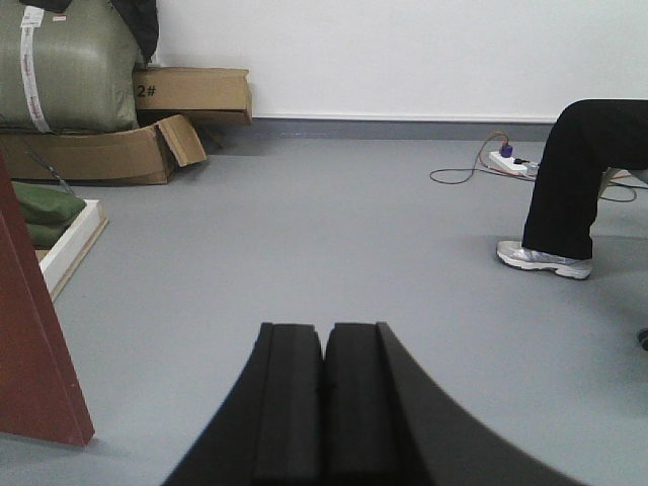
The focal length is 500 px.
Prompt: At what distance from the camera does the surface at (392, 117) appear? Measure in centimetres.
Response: Estimated at 259.9 centimetres.

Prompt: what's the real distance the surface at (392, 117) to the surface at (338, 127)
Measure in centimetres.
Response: roughly 28.1 centimetres

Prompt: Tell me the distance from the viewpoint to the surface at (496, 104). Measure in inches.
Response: Somewhere near 100.8 inches.

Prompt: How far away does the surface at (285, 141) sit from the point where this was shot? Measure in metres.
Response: The depth is 2.627 metres.

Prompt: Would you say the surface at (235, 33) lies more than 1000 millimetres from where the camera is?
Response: Yes

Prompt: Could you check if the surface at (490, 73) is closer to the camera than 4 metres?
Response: Yes

